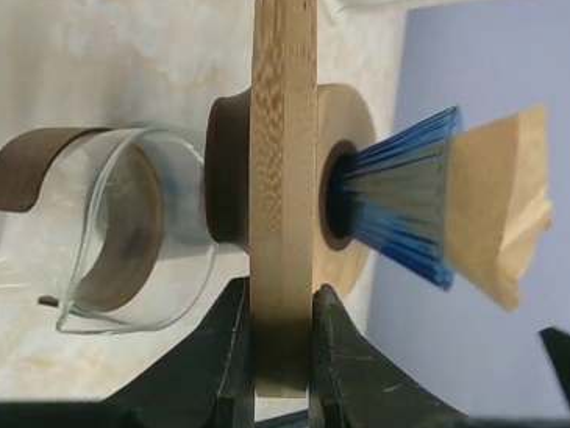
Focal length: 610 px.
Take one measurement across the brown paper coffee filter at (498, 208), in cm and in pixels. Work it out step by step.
Real span ≈ 8.3 cm
Edges: (498, 121), (498, 303)
Span in pixels = 303 - 121 = 182 px
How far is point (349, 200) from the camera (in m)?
0.329
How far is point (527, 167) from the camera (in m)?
0.281
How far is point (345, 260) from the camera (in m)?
0.344
